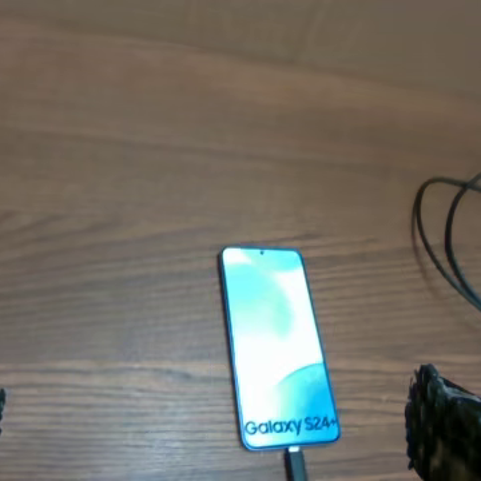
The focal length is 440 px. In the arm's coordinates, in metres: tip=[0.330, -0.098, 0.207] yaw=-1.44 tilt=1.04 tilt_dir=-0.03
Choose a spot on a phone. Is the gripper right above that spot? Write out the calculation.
Phone: pixel (283, 393)
Where the gripper would land: (115, 471)
Offset right in the picture ≈ 0.113 m
Offset up in the picture ≈ 0.053 m
Picture right, in the arm's axes = (cos(yaw), sin(yaw)) = (cos(-1.44), sin(-1.44)) = (0.130, -0.991)
Picture up, in the arm's axes = (-sin(yaw), cos(yaw)) = (0.991, 0.130)
Move = offset right · picture right + offset up · picture up = 0.113 · (0.130, -0.991) + 0.053 · (0.991, 0.130) = (0.067, -0.105) m
Target = tip + move = (0.330, -0.098) + (0.067, -0.105) = (0.397, -0.203) m
Length of the move = √(0.067² + (-0.105)²) = 0.125 m
Lined up (within 0.02 m)? 0.125 ≥ 0.02, so no
